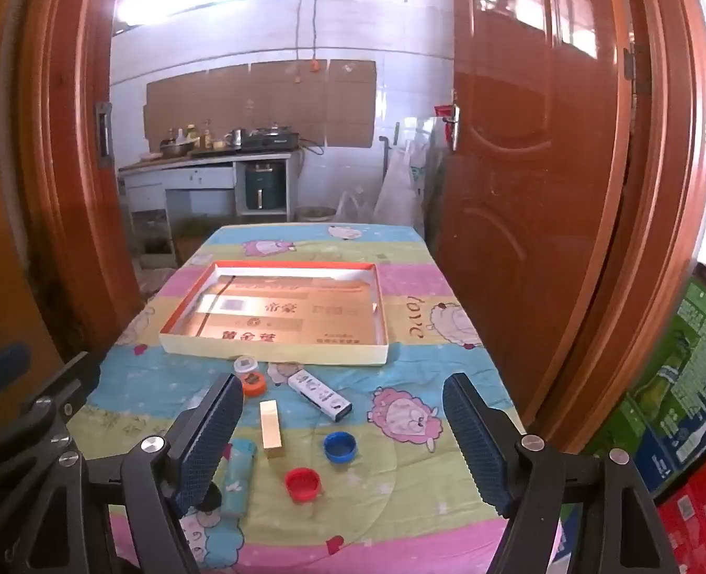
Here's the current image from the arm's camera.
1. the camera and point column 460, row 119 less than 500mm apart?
no
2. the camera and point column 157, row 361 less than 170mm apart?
no
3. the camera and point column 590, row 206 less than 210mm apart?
no
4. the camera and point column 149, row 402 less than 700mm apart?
yes
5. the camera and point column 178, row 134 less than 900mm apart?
no
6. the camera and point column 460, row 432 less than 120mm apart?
yes
